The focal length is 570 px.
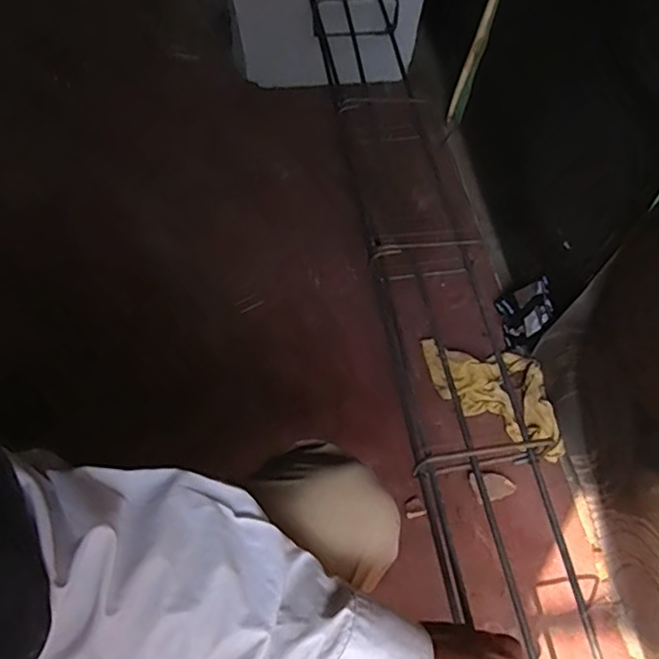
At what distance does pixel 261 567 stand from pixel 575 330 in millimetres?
624

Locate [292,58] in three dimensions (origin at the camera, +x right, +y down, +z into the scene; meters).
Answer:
(-0.078, -0.574, 1.212)

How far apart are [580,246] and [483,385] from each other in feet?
0.819

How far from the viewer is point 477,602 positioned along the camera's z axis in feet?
2.500

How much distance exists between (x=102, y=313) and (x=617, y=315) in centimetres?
74.4

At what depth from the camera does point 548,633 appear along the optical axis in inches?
29.64

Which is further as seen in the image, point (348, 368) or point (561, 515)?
point (348, 368)

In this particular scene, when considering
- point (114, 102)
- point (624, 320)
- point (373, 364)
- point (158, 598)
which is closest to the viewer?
point (158, 598)

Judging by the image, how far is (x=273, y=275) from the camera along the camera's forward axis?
992 mm

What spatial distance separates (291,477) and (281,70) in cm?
101.0

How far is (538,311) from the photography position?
0.907 meters

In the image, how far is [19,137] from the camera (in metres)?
1.257

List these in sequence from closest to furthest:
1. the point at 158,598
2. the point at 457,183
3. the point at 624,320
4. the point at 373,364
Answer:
the point at 158,598
the point at 624,320
the point at 373,364
the point at 457,183

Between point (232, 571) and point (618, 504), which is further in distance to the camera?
point (618, 504)

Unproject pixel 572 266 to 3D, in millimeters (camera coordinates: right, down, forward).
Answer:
(352, -91, 830)

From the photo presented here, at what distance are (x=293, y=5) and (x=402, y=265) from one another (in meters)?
0.692

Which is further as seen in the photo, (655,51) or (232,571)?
(655,51)

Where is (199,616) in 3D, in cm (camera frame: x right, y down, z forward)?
(-7.8, 17.3, 34.2)

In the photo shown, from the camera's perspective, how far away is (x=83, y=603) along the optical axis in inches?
13.01

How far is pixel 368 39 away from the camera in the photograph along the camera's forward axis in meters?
1.057

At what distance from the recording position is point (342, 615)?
376 millimetres

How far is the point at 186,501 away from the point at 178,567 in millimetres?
39

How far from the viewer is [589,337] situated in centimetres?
79.8
